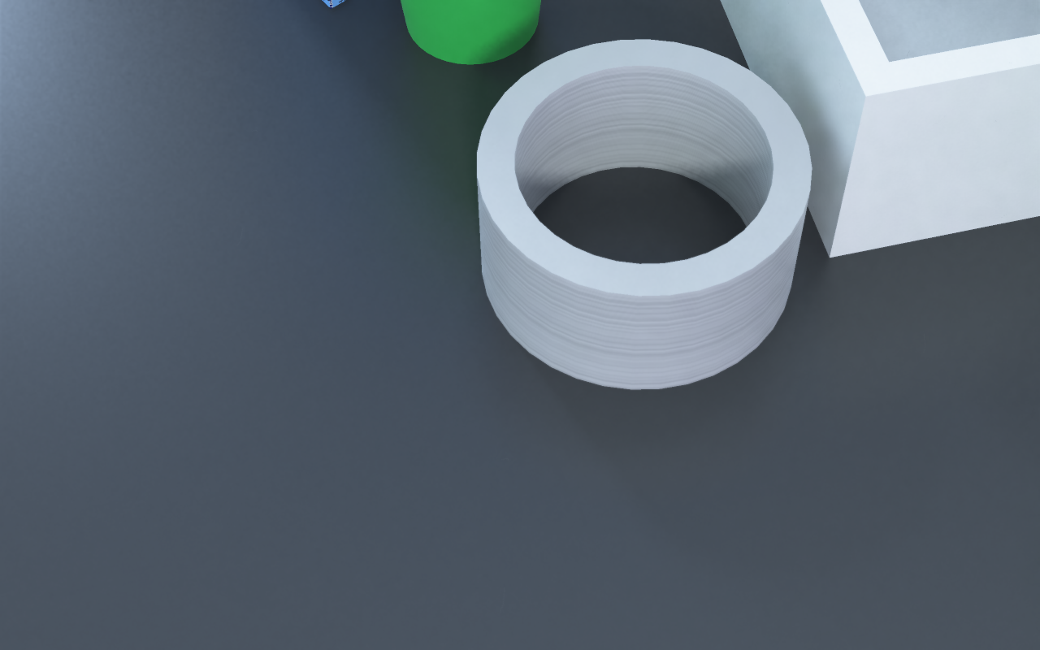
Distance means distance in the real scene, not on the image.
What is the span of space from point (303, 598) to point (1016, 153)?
250 mm

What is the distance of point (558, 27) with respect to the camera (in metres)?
0.60

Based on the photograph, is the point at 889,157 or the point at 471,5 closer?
the point at 889,157

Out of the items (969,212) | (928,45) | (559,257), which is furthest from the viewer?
(928,45)

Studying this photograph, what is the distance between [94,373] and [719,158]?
20.5cm

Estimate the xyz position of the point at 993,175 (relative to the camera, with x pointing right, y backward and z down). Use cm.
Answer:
(14.5, -52.6, -4.6)

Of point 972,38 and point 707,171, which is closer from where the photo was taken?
point 707,171

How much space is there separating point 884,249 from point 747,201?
0.05 meters

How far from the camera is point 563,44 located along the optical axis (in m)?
0.60

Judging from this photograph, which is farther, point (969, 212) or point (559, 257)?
point (969, 212)

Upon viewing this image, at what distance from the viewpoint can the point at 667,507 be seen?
49.1 cm

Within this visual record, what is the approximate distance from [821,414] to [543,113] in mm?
123

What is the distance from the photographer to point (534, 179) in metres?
0.54

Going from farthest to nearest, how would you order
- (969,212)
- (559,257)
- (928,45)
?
(928,45), (969,212), (559,257)

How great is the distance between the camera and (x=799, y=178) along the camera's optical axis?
1.635 ft

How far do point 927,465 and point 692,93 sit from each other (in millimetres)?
133

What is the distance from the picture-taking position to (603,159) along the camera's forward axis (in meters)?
0.56

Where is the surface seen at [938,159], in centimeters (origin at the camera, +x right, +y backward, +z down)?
(12.5, -51.3, -4.9)

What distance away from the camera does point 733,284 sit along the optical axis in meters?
0.48

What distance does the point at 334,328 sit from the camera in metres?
0.53

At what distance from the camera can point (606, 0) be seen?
23.94 inches

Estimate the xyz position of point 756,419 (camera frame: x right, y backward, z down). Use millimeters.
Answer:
(70, -508, 28)

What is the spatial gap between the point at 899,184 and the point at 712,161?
6.1 cm
